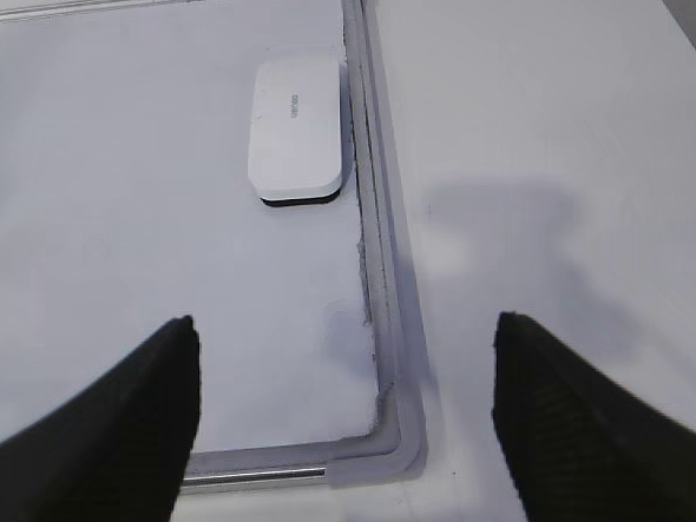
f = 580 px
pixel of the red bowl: no red bowl visible
the point at [655, 133] depth estimate: 0.40 m
